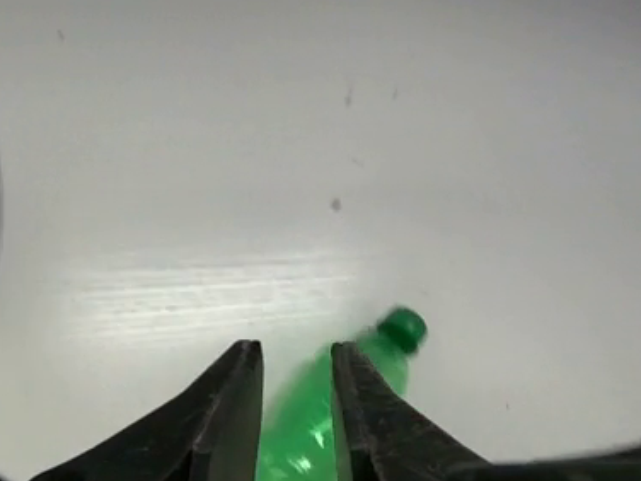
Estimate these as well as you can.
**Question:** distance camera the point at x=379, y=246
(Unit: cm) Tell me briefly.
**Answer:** About 48.4 centimeters from the camera.

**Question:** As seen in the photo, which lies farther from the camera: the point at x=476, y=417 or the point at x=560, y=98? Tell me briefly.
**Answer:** the point at x=560, y=98

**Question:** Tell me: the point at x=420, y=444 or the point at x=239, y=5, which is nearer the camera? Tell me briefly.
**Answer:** The point at x=420, y=444 sits closer.

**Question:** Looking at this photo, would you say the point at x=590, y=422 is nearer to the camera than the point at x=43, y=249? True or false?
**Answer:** False.

